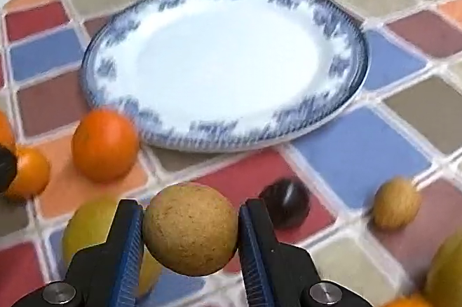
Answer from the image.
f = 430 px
[request] Do you know how wide the small orange at (104, 146) is in mm?
[reply] 38mm
[request] Tell me the distance between the small orange at (104, 146) and the yellowish fruit at (189, 228). Give it in mm.
[reply] 135mm
[request] The small orange at (104, 146) vs the yellowish fruit at (189, 228), which is nearer the lens?
[reply] the yellowish fruit
